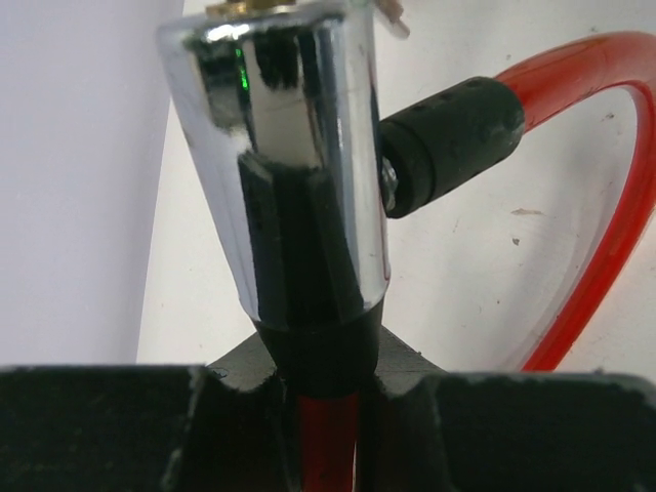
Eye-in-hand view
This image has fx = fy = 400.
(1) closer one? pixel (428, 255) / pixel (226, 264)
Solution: pixel (428, 255)
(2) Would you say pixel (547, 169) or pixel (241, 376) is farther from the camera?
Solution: pixel (547, 169)
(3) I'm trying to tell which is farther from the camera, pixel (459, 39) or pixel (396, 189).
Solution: pixel (459, 39)
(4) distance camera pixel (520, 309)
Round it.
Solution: 22 centimetres
